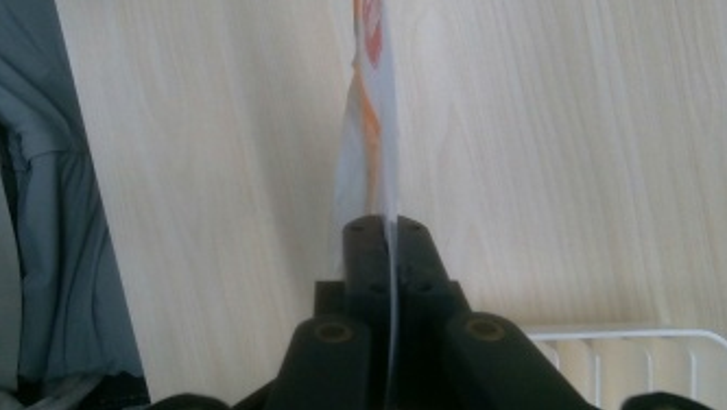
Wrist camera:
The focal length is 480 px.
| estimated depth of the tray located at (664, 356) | 12.1 inches |
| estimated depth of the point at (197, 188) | 13.0 inches |
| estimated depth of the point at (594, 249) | 13.1 inches |
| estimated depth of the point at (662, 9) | 13.0 inches |
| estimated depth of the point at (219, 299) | 13.0 inches |
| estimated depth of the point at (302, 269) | 13.0 inches |
